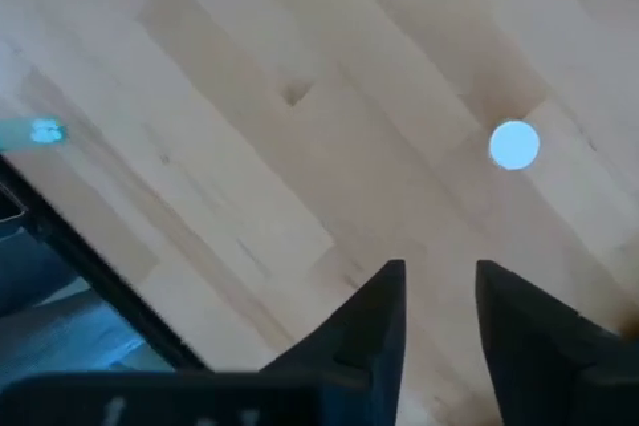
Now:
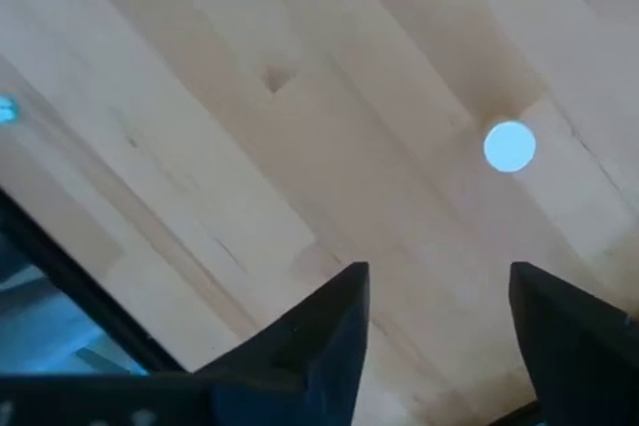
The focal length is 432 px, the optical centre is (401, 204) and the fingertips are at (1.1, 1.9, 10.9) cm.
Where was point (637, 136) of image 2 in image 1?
out of view
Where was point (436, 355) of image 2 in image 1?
[455, 355]
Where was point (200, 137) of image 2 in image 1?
[226, 151]
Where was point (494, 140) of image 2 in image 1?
[499, 139]
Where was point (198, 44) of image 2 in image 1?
[222, 64]
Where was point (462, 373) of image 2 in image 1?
[479, 374]
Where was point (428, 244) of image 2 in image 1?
[444, 244]
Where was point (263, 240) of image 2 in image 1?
[286, 247]
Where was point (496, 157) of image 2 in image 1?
[501, 155]
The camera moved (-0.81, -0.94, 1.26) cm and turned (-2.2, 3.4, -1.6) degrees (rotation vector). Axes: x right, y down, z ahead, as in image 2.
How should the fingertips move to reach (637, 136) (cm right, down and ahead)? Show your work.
Same point in image 1: out of view, so can't triangulate
Estimated depth ≈ 26.9 cm
Right of the camera = (x − centre x) × depth ÷ focal length = (637 − 401) × 26.9 ÷ 432 = 14.7 cm
Down from the camera = (y − centre y) × depth ÷ focal length = (136 − 204) × 26.9 ÷ 432 = -4.2 cm
From the fingertips = (right, down, depth) − fingertips = (14.7, -4.2, 26.9) − (1.1, 1.9, 10.9) = (13.6, -6.1, 16.0) cm
Between the fingers? no
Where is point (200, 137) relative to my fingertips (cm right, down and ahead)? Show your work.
Same point in image 1: (226, 151)
Lens distortion: small, but the point shifts too little to triangulate reliably
Estimated depth ≈ 30.9 cm
Right of the camera = (x − centre x) × depth ÷ focal length = (200 − 401) × 30.9 ÷ 432 = -14.4 cm
Down from the camera = (y − centre y) × depth ÷ focal length = (137 − 204) × 30.9 ÷ 432 = -4.8 cm
From the fingertips = (right, down, depth) − fingertips = (-14.4, -4.8, 30.9) − (1.1, 1.9, 10.9) = (-15.5, -6.7, 20.0) cm
Between the fingers? no
